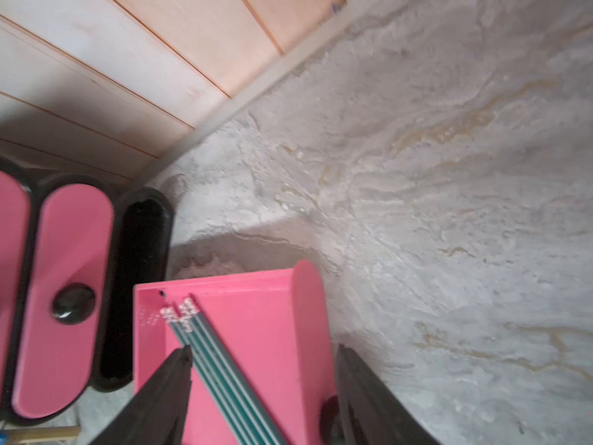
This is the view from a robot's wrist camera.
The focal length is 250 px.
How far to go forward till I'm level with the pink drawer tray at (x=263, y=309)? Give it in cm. 9.2
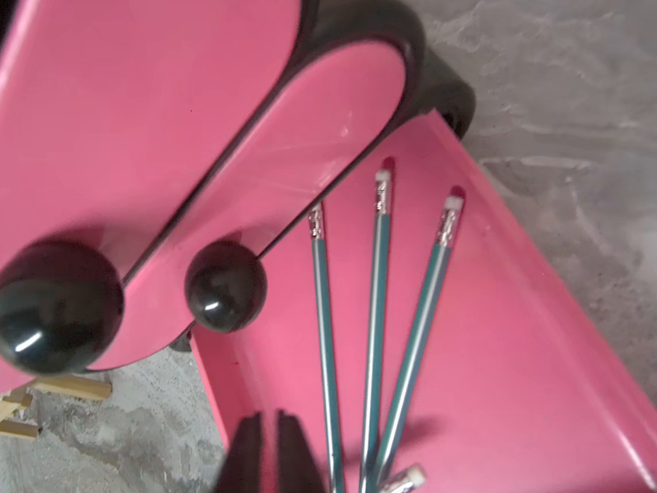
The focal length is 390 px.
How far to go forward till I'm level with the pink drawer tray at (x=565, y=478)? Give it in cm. 2.4
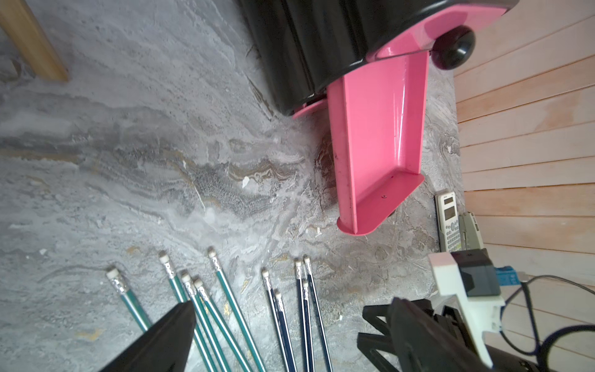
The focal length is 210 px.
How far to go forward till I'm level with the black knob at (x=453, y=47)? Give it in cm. 14.1
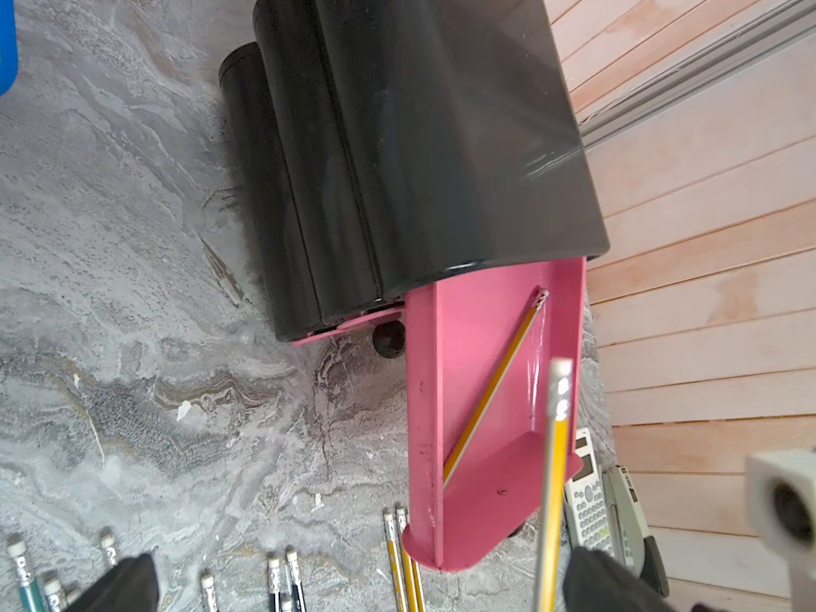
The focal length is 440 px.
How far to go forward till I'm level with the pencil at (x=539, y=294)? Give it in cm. 23.8
